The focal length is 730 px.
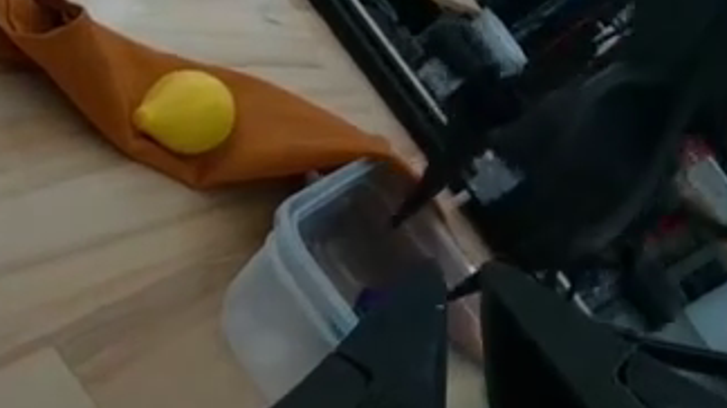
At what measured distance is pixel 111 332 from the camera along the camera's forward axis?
290mm

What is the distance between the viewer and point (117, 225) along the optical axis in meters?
0.329

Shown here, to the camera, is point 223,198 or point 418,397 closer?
point 418,397

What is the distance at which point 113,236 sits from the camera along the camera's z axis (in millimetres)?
323

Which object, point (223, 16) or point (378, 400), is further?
point (223, 16)

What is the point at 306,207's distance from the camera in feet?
1.059

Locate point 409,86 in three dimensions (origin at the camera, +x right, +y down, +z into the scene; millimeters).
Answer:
(52, -134, 820)

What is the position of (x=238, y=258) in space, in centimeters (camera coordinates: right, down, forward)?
(-6.5, 2.9, 38.7)

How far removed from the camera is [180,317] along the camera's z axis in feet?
1.068

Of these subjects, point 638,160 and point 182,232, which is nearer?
point 638,160

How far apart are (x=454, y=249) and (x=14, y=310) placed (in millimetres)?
253

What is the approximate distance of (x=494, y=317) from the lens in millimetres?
92

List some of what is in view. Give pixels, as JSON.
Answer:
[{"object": "tupperware", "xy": [315, 247]}]

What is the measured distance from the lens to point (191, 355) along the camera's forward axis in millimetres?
317

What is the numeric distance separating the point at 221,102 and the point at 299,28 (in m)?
0.330

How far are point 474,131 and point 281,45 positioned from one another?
1.024 feet

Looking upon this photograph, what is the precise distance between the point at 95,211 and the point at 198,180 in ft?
0.249

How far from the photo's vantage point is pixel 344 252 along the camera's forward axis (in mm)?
461
